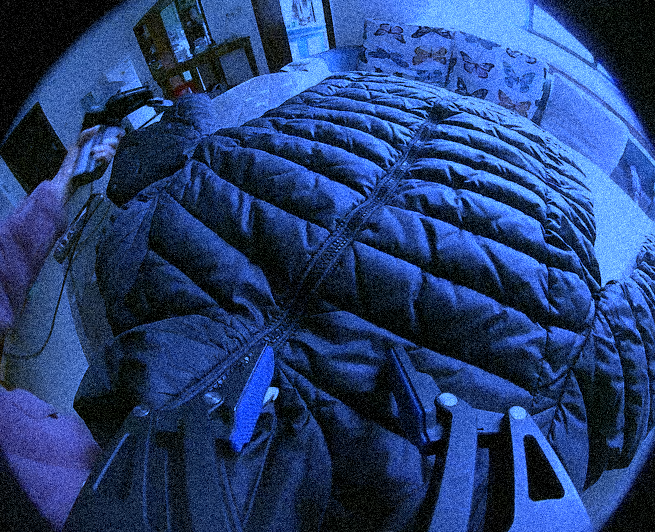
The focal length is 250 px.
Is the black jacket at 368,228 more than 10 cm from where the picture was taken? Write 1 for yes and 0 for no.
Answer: 1
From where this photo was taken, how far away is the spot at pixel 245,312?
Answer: I'd estimate 14.0 cm.
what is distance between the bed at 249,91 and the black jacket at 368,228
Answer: They're about 53.2 cm apart.
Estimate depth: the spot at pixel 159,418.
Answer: Depth: 6.1 cm.
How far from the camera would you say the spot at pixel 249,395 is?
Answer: I'd estimate 7.9 cm.
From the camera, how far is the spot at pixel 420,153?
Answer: 19.3 cm from the camera.
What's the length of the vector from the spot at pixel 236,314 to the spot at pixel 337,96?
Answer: Roughly 31.2 cm.
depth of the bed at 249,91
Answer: Depth: 42.5 cm.
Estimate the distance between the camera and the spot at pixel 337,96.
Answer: About 27.2 cm from the camera.
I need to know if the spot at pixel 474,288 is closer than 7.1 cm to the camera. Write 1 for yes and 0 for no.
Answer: 0
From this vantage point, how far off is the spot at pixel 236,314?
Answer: Its depth is about 14.0 cm.
